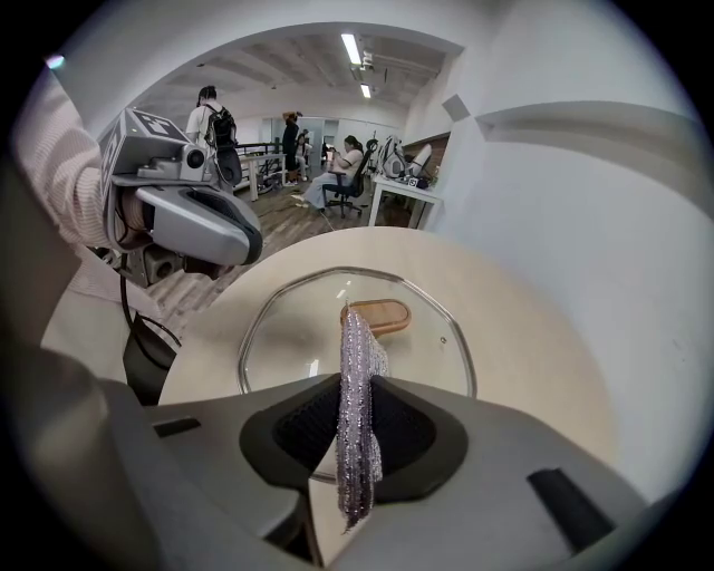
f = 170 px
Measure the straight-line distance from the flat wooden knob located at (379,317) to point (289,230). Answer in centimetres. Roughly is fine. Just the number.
216
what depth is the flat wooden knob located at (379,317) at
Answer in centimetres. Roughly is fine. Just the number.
16
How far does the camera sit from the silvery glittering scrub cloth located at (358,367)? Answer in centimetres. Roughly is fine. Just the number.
10
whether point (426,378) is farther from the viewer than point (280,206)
no
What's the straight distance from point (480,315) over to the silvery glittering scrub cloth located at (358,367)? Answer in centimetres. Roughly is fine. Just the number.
31
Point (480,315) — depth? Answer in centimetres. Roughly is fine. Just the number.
29
